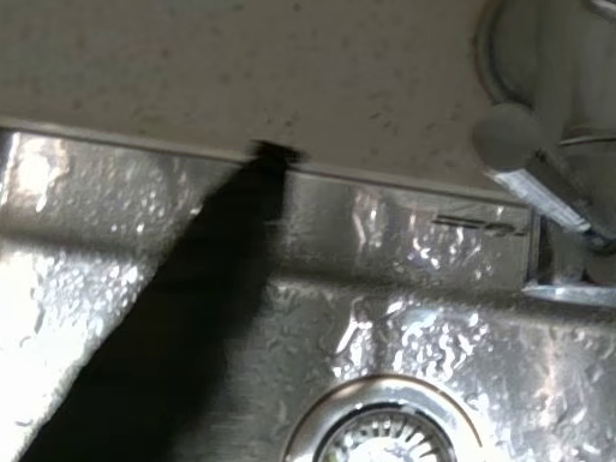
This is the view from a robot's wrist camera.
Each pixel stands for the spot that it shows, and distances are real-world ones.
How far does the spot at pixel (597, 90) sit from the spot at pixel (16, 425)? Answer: 35.2cm
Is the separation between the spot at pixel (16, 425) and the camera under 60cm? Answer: Yes
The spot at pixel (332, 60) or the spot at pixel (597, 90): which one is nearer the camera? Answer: The spot at pixel (597, 90)
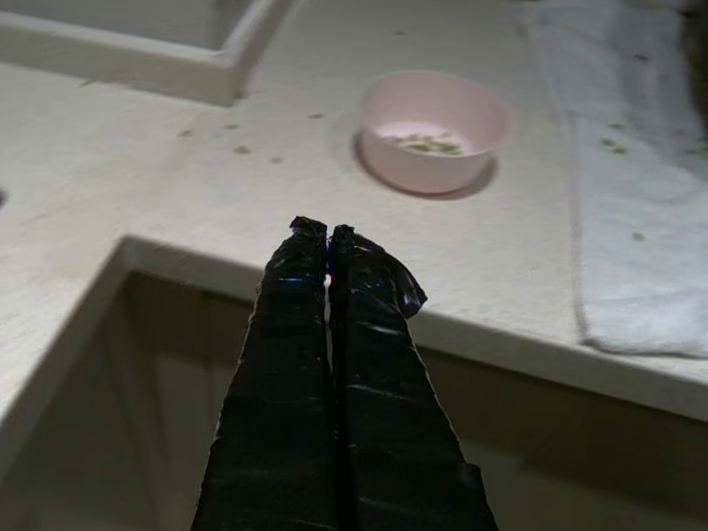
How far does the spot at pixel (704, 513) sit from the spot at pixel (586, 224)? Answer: 26.5cm
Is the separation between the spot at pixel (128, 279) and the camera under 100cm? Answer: Yes
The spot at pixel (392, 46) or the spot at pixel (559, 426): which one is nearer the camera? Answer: The spot at pixel (559, 426)
